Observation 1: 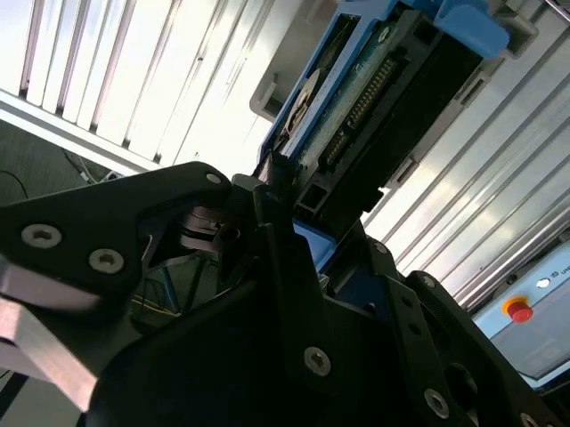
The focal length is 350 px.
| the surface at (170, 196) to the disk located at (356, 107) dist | 7 centimetres. |
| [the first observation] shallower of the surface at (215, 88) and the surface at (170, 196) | The surface at (170, 196). |
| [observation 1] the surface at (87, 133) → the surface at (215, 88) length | 17 centimetres. |
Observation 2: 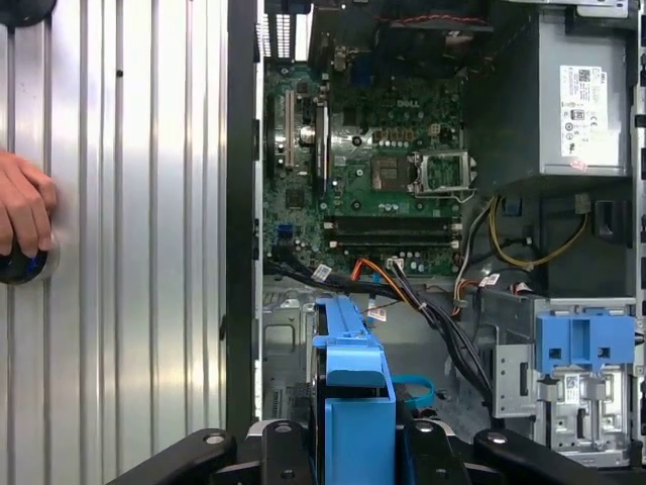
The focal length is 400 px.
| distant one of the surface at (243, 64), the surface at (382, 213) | The surface at (382, 213). |
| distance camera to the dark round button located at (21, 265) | 42 centimetres. |
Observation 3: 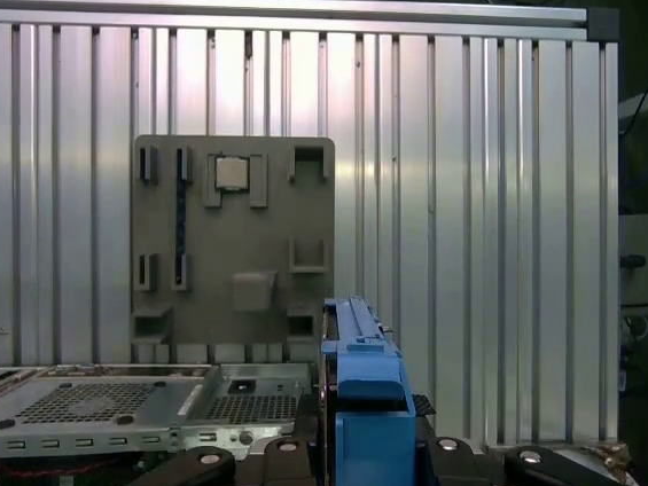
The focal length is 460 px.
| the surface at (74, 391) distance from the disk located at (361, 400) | 36 centimetres. |
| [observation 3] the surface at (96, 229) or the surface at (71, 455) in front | The surface at (71, 455). |
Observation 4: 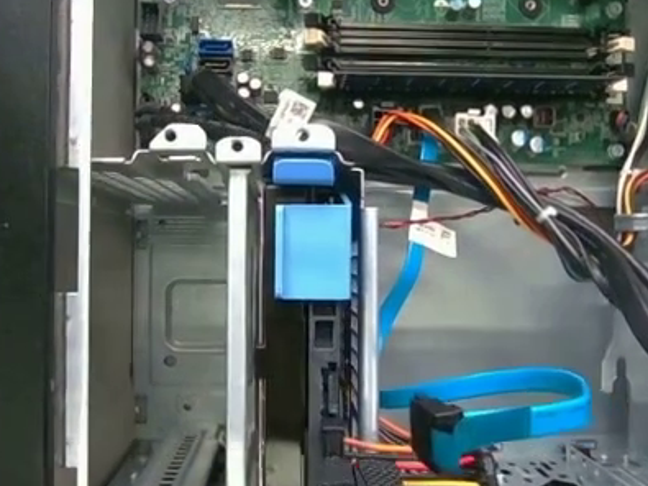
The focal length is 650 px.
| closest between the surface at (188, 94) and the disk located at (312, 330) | The disk located at (312, 330). |
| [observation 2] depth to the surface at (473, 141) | 46 centimetres. |
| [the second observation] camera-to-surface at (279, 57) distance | 44 centimetres. |
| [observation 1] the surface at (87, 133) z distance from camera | 42 centimetres. |
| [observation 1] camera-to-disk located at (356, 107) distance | 12 centimetres. |
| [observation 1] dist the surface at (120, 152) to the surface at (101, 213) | 39 centimetres. |
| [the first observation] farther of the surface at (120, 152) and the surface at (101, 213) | The surface at (120, 152). |
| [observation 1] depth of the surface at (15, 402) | 96 centimetres. |
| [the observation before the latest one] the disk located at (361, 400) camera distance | 12 centimetres. |
